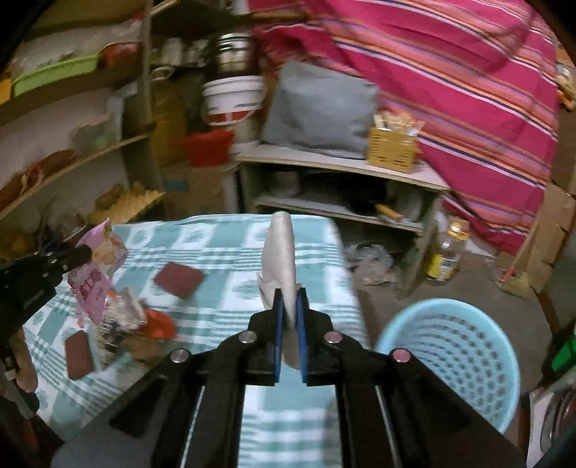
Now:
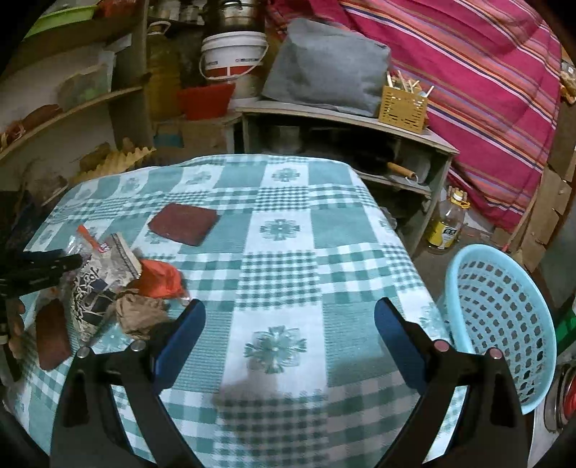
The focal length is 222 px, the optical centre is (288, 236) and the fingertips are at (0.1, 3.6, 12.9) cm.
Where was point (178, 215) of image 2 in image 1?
[175, 273]
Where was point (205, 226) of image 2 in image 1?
[194, 284]
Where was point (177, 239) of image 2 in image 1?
[173, 293]
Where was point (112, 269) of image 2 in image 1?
[125, 315]
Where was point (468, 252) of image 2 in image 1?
[424, 307]
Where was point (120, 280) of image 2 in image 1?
[130, 324]
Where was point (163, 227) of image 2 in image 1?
[163, 282]
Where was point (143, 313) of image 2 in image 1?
[146, 348]
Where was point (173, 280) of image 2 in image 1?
[167, 327]
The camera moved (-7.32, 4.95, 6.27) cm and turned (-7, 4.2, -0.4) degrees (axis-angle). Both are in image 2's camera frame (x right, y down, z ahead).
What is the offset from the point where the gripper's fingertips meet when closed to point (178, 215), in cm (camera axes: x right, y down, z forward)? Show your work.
Same point in image 1: (175, 273)
Lens distortion: too large to triangulate
Estimated depth: about 27.0 cm
Right of the camera: about -14.7 cm
Down from the camera: about -2.8 cm
Offset = (right, down, depth) - fingertips = (-14.7, -2.8, 27.0) - (0.1, 3.6, 12.9) = (-14.8, -6.4, 14.1) cm
Between the fingers? no
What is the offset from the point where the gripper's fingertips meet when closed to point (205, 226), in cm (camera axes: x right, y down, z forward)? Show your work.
Same point in image 1: (194, 284)
Lens distortion: too large to triangulate
Estimated depth: about 25.8 cm
Right of the camera: about -10.2 cm
Down from the camera: about -1.2 cm
Offset = (right, down, depth) - fingertips = (-10.2, -1.2, 25.8) - (0.1, 3.6, 12.9) = (-10.3, -4.8, 12.9) cm
Between the fingers? no
